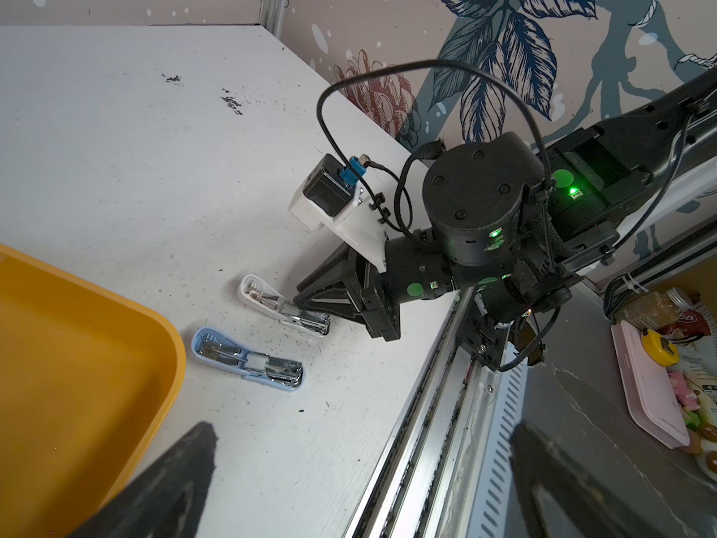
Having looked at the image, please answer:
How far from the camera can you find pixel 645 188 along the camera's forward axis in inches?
8.08

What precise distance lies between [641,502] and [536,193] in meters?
0.49

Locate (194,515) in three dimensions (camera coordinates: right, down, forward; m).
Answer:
(-0.045, 0.063, 0.085)

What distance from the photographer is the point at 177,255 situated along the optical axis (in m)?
0.34

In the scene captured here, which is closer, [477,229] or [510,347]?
[477,229]

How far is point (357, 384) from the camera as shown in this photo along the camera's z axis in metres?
0.34

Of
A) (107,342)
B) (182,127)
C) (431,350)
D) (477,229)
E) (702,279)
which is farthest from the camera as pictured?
(702,279)

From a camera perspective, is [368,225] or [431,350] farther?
[431,350]

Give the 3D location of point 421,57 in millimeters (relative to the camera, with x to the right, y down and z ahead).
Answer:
(134, -416, 625)

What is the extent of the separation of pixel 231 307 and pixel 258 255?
7.4cm

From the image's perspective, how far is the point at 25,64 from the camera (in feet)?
1.27

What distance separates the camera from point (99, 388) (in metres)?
0.25

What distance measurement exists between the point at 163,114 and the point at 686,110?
575 millimetres

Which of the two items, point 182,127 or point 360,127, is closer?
point 182,127

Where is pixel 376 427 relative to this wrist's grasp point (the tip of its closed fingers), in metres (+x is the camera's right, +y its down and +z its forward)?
(0.019, 0.107, 0.229)

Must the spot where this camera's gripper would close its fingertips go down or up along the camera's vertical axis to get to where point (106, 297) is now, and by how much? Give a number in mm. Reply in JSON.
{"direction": "up", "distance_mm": 29}

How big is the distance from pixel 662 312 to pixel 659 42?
435 mm

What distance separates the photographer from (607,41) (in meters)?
0.47

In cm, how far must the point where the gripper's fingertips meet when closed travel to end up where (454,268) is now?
17.2

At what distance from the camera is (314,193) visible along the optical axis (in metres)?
0.22

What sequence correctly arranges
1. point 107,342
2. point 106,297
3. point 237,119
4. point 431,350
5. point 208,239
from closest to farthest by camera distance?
1. point 106,297
2. point 107,342
3. point 208,239
4. point 431,350
5. point 237,119

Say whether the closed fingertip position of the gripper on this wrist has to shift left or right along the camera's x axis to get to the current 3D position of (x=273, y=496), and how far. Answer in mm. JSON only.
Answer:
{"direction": "left", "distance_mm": 71}

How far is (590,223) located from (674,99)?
0.10 meters

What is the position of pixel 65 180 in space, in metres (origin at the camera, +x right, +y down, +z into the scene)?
(-0.317, -0.090, 0.329)

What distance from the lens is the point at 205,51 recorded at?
1.873 feet

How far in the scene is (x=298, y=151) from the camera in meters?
0.52

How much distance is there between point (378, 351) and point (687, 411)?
0.58 m
